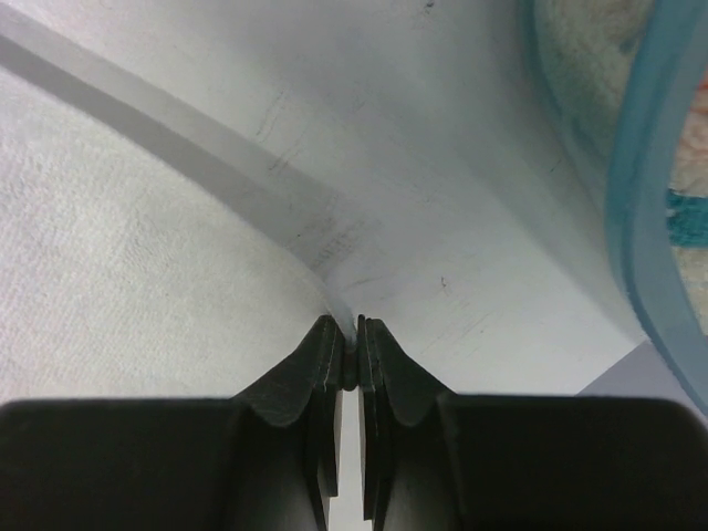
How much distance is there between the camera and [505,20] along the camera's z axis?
0.387ft

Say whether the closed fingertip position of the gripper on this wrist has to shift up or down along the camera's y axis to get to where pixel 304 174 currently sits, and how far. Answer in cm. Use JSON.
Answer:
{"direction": "up", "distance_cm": 4.5}

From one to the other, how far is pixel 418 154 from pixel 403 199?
0.017 metres

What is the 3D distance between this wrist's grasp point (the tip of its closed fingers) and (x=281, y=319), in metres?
0.026

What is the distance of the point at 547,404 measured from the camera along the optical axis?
0.107ft

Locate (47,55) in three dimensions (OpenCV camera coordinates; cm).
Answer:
(-6.5, -4.4, 9.2)

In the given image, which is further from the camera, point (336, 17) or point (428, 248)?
point (428, 248)

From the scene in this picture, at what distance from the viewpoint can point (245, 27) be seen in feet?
0.330

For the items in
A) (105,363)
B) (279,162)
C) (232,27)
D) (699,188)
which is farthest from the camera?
(105,363)

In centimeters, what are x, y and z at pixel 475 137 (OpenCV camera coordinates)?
(4.0, -4.1, 14.0)

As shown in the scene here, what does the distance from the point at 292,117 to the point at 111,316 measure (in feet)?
0.281

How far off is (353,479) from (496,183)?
19.7 cm

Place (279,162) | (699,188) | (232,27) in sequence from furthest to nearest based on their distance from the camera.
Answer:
1. (279,162)
2. (232,27)
3. (699,188)

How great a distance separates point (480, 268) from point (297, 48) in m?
0.114

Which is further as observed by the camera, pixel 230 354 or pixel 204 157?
pixel 230 354

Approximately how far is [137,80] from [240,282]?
0.068m

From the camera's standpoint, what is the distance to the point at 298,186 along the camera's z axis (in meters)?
0.131

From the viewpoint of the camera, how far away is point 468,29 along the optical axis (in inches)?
4.58

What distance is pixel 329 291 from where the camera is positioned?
0.161 m

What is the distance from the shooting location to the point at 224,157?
11.8 cm

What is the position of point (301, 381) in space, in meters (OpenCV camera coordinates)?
(-0.010, 0.023, 0.086)

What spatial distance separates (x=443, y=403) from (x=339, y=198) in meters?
0.111

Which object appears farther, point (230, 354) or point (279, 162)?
point (230, 354)

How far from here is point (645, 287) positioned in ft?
0.241

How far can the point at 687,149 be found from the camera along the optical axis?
7.2cm

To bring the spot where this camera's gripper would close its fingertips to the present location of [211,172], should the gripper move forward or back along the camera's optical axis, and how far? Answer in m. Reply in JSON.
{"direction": "back", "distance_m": 0.031}

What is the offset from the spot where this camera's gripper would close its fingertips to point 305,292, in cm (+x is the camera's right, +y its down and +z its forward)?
(-1.4, -0.8, 0.8)
